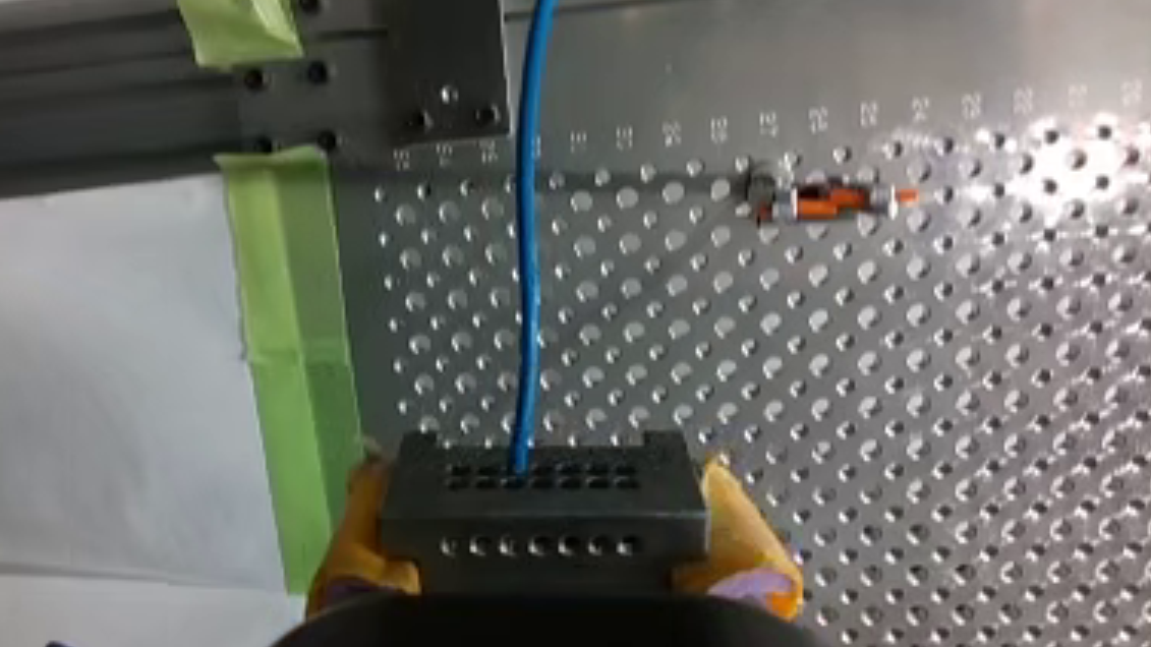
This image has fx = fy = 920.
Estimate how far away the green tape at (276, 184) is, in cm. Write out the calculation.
Physical size ≈ 4.9 cm
Edges: (253, 375), (350, 360)
Size in pixels = √((350 − 253)² + (375 − 360)²) = 98 px
Distance = focal length × physical size / size in pixels = 920 × 4.9 / 98 = 46.0 cm
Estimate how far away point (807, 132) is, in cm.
38.5
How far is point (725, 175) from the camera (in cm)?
39.3
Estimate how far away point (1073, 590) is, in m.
0.412
